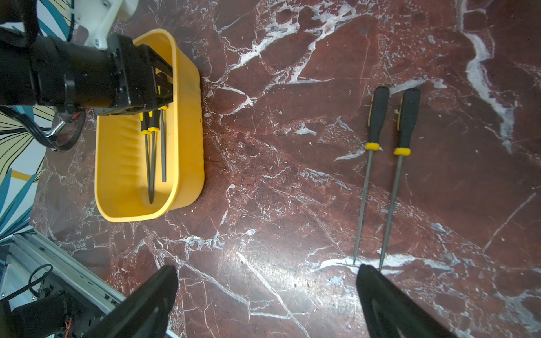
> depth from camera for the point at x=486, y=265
roughly 16.6 centimetres
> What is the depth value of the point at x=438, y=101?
roughly 19.2 centimetres
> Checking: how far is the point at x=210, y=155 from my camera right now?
roughly 29.0 centimetres
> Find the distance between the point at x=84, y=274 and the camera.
roughly 37.7 centimetres
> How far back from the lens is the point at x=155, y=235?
roughly 31.6 centimetres
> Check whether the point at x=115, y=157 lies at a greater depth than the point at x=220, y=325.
yes
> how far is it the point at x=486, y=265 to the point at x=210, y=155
roughly 31.9 centimetres
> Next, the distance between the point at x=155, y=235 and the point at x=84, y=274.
roughly 20.8 centimetres
